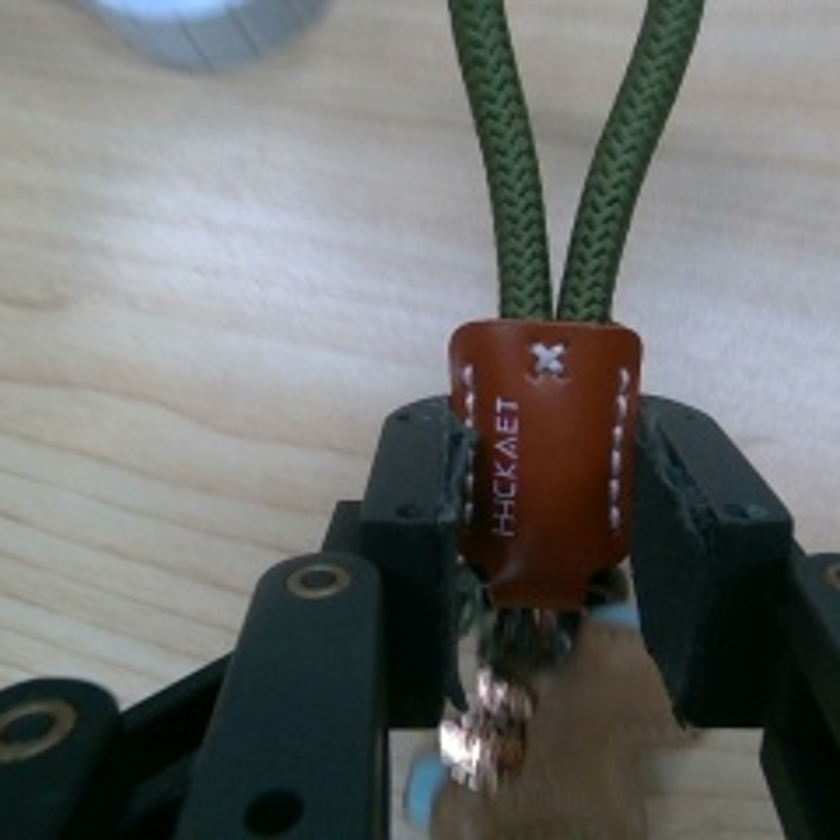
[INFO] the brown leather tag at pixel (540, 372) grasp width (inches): 0.7
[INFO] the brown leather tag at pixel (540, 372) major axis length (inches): 1.2
